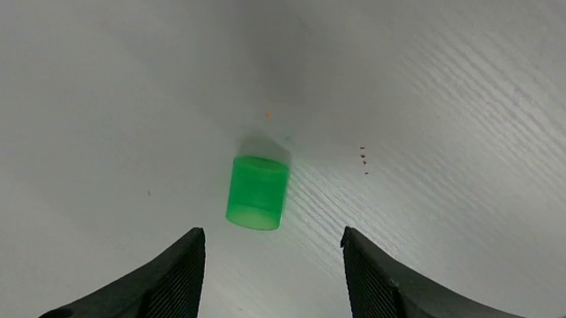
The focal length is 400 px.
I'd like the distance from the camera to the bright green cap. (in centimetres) About 18.1 centimeters.
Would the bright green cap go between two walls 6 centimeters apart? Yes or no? Yes.
